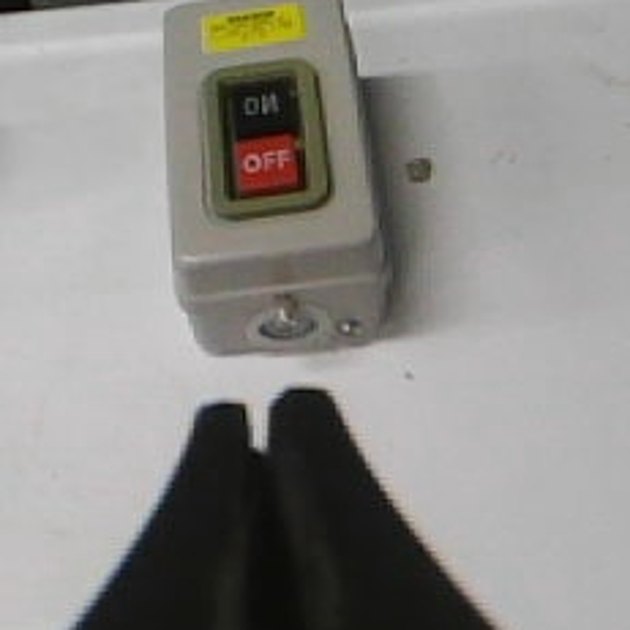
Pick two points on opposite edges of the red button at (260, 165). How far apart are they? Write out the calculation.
Real span ≈ 1.8 cm
Edge pixels: (232, 170), (297, 160)
Apparent span = √((297 − 232)² + (170 − 160)²) = 66 px
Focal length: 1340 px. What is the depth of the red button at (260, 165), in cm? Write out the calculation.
Distance = focal length × real span / apparent span = 1340 × 1.8 / 66 = 36.5 cm
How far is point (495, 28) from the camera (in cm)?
46.9
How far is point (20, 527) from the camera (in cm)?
36.6
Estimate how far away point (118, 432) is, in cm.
38.1
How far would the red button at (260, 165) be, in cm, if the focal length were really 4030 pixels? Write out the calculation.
Distance = focal length × real span / apparent span = 4030 × 1.8 / 66 = 109.9 cm
